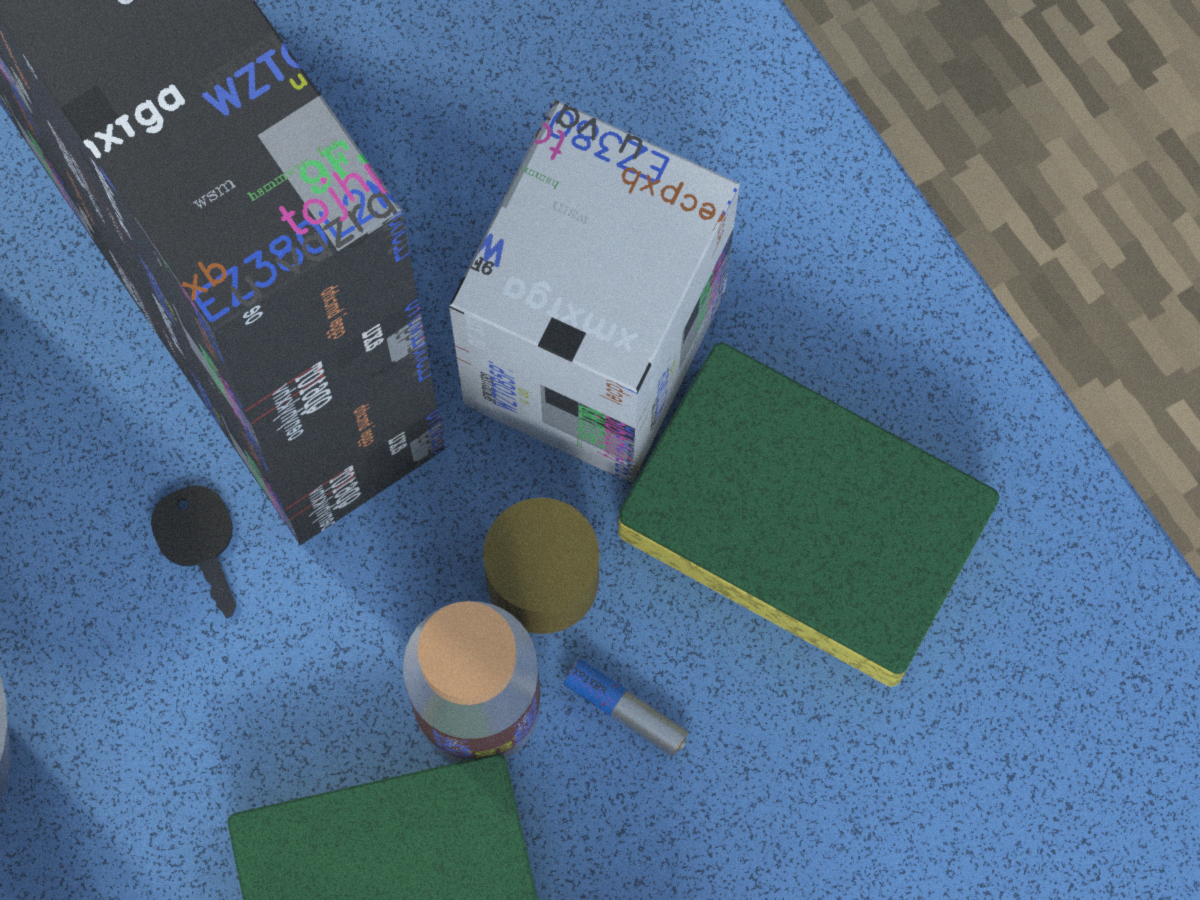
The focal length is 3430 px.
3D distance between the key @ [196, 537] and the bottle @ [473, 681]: 0.155m
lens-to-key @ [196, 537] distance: 1.161m
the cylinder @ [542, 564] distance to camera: 1.121m
